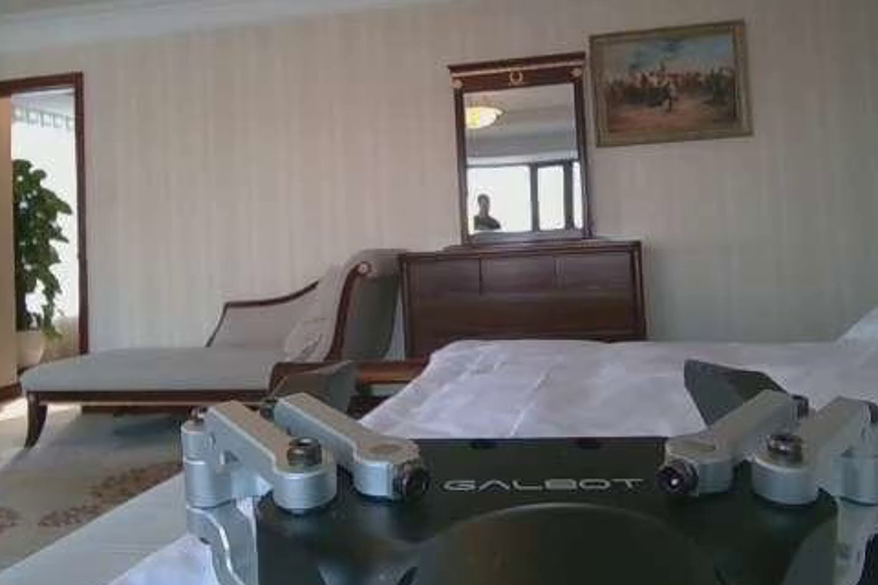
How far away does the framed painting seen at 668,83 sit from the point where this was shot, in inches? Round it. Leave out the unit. 146
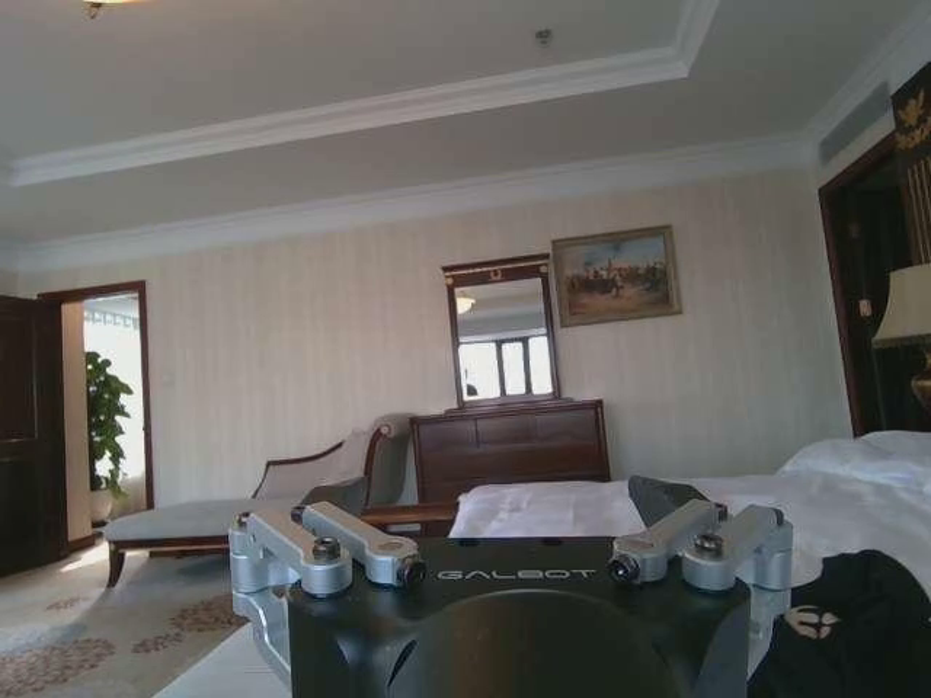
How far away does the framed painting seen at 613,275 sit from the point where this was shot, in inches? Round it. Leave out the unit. 149
